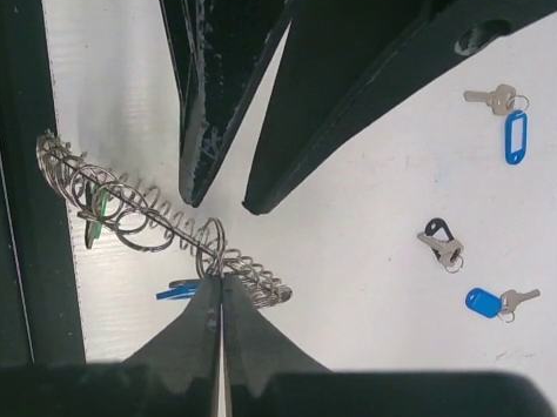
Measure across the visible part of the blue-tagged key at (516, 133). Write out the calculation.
Actual size ≈ 4.7 cm
Endpoints: (516, 111), (516, 163)
Size in pixels = 163 - 111 = 52 px
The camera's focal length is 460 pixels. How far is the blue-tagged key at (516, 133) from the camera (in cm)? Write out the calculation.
Depth = focal length · actual size / size in pixels = 460 · 4.7 / 52 = 41.6 cm
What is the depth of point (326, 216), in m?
0.365
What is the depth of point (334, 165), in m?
0.356
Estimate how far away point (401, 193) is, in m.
0.381
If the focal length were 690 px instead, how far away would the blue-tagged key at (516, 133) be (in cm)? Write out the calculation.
Depth = focal length · actual size / size in pixels = 690 · 4.7 / 52 = 62.4 cm
